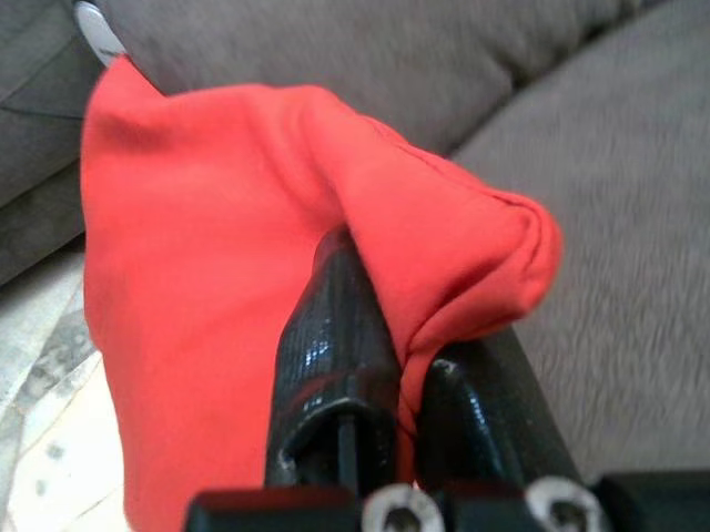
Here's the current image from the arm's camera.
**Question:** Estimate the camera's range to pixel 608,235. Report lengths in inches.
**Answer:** 7.2 in.

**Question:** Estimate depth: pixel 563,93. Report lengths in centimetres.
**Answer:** 23.2 cm.

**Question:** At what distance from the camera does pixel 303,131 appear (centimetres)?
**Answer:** 11.0 cm.

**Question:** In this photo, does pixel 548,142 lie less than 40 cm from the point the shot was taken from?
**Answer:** Yes.

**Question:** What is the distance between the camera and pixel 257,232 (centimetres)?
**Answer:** 12.1 cm.

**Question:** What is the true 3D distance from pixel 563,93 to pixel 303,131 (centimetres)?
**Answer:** 18.1 cm.

